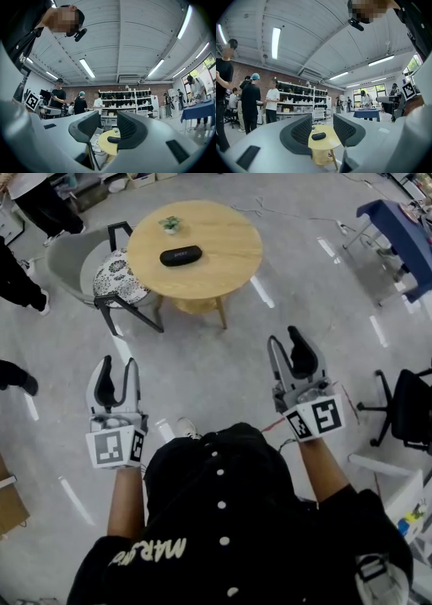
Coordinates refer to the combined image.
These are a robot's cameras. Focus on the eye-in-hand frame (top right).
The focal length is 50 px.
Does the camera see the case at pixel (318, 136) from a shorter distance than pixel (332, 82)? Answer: Yes.
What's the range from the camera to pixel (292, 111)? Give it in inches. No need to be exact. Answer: Looks like 86 in.
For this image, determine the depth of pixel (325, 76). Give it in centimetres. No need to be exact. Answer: Close to 387 cm.
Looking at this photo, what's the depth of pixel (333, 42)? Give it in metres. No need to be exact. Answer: The camera is 1.51 m from pixel (333, 42).
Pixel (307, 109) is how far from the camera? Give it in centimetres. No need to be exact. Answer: Close to 250 cm.
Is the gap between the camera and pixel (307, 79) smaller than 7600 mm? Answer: Yes.
